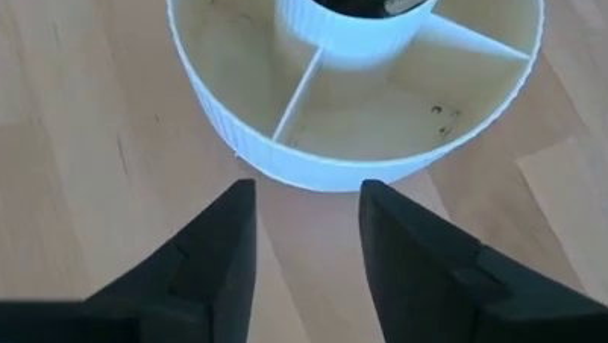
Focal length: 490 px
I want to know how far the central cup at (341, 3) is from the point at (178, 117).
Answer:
14.0 centimeters
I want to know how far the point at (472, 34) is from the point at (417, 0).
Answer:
3.7 centimeters
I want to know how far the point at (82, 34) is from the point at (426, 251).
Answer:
29.3 centimeters
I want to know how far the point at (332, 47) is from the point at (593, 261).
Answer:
20.7 centimeters
